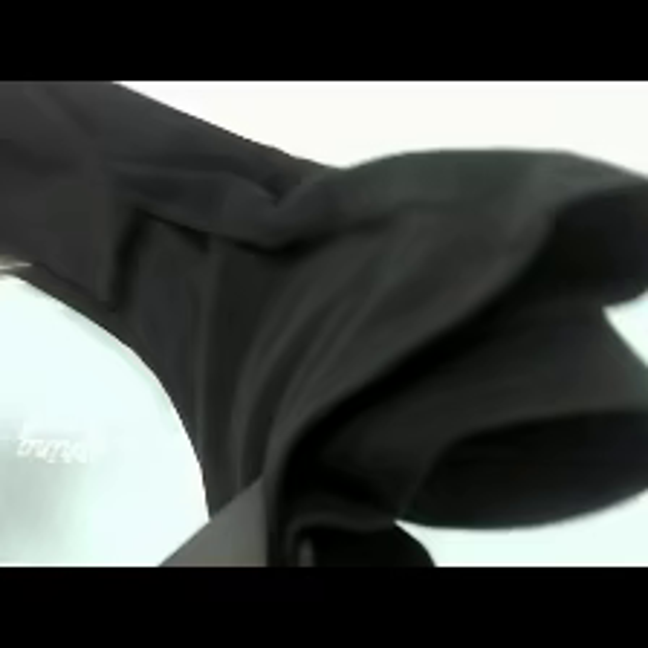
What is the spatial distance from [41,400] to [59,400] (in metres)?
0.02

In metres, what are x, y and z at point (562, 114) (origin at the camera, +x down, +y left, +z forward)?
(-0.136, -0.155, 0.367)

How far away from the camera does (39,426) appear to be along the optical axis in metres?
0.58

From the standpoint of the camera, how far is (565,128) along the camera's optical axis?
36.7cm

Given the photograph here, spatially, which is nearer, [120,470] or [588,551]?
[588,551]

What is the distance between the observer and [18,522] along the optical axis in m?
0.60

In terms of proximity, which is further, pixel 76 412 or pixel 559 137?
pixel 76 412

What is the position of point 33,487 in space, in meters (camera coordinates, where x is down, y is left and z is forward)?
(0.114, 0.221, 0.592)

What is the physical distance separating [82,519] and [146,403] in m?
0.13

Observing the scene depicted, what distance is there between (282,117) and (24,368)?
1.033ft

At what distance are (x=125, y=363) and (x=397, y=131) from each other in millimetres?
271

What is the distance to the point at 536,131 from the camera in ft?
1.23

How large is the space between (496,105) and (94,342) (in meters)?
0.35

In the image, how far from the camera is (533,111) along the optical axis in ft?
1.23

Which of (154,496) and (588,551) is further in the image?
(154,496)

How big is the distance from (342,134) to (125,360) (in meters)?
0.24

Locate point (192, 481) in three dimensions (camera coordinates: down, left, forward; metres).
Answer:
(0.094, 0.068, 0.509)

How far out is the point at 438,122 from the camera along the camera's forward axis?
0.40 meters

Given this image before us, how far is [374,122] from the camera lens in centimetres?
41.7

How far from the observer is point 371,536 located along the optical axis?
14.6 centimetres

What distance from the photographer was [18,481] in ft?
1.97
